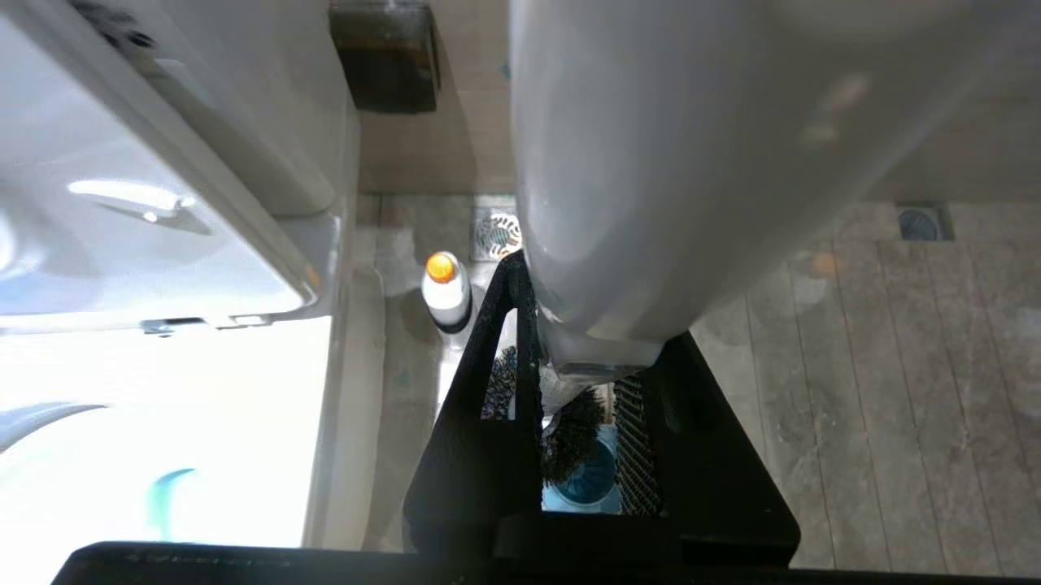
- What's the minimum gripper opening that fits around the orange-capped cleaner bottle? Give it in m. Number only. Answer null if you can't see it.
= 0.06
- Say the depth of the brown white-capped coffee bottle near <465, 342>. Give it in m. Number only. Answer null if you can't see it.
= null
